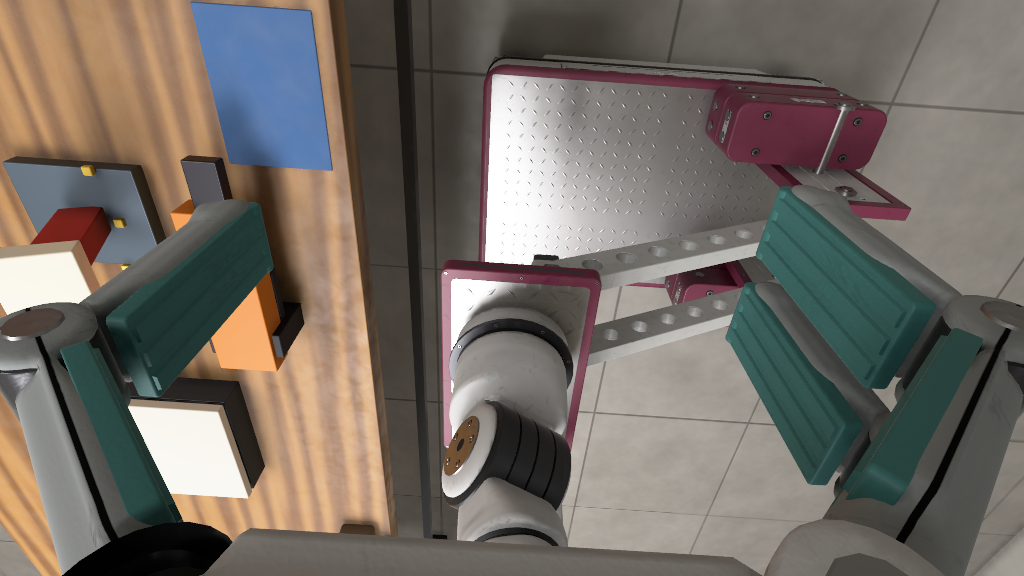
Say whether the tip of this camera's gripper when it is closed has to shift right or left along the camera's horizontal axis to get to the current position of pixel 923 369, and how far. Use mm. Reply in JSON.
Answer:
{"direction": "right", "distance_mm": 55}

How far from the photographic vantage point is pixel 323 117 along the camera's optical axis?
618mm

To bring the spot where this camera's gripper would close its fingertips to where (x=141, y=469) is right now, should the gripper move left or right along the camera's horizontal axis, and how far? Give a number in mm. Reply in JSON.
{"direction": "left", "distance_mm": 43}

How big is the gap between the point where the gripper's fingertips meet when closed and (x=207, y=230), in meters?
0.067

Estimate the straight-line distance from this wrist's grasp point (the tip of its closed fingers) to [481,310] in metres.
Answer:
0.572

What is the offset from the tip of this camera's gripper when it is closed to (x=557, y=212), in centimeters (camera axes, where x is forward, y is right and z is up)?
(115.8, 11.4, 17.8)

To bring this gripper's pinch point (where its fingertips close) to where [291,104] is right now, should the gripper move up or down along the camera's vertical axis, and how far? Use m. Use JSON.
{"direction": "up", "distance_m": 0.207}

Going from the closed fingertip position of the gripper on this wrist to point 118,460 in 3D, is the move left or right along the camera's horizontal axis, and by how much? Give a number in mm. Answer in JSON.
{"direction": "left", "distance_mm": 47}

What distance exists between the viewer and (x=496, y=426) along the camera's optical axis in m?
0.530

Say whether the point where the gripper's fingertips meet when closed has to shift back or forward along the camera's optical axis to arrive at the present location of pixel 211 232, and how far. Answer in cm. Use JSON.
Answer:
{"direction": "back", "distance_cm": 2.1}

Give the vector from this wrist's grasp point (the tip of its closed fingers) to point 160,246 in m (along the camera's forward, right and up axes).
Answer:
(-0.026, -0.070, -0.001)

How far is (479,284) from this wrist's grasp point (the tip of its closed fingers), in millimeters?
548

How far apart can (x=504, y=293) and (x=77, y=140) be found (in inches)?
22.26

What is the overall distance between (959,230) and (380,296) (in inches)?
70.49

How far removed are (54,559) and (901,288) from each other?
5.552 ft

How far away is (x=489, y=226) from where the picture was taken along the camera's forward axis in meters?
1.315

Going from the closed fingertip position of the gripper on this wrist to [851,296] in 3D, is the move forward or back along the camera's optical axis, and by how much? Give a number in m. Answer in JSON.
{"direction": "back", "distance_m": 0.037}

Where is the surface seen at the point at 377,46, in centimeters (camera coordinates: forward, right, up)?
(131.4, -34.1, 61.2)

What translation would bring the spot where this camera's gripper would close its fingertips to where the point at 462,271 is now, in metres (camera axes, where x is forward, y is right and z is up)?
(0.538, -0.063, 0.012)

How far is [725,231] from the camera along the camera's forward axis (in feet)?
2.964
